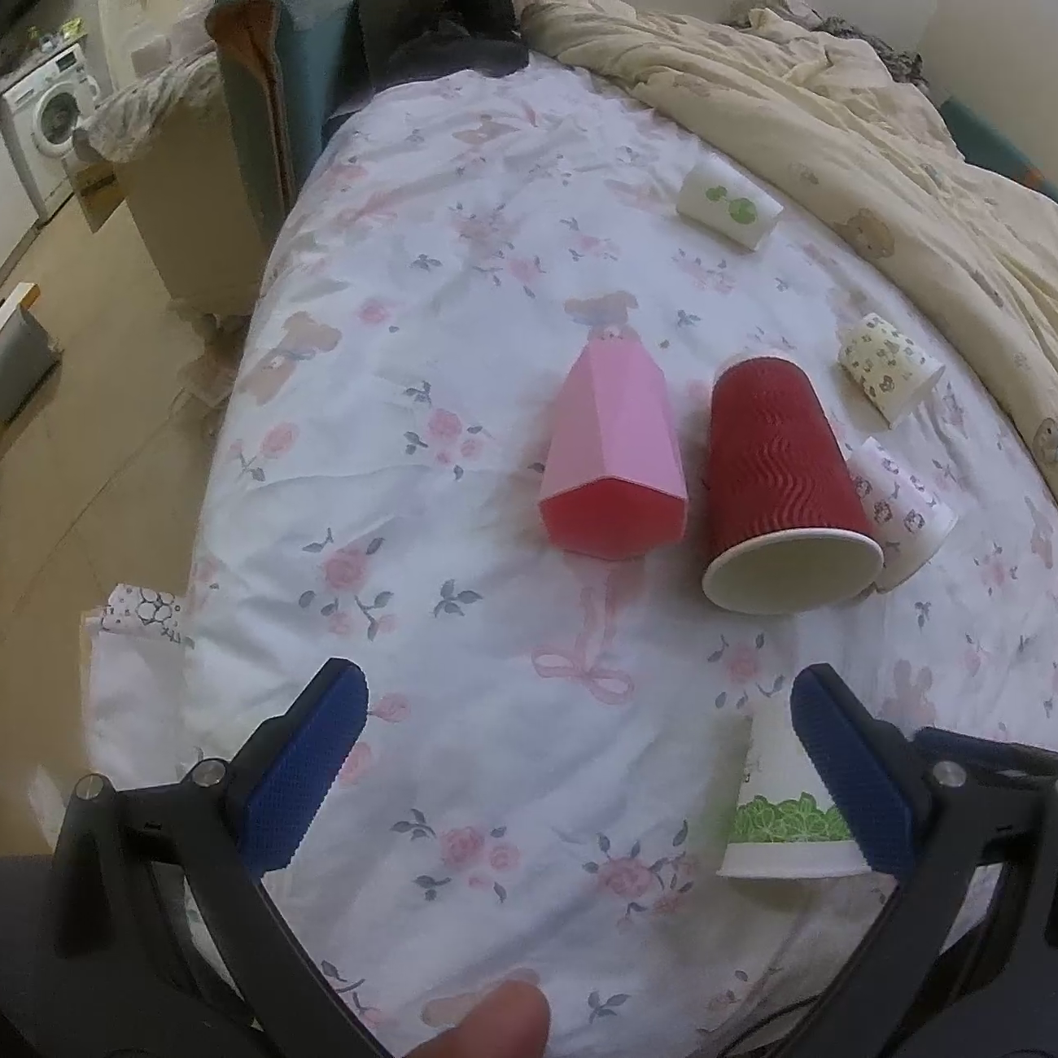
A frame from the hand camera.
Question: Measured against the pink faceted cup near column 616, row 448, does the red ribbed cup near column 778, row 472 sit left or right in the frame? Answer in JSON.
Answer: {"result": "right"}

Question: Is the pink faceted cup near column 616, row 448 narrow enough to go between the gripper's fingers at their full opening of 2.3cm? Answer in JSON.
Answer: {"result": false}

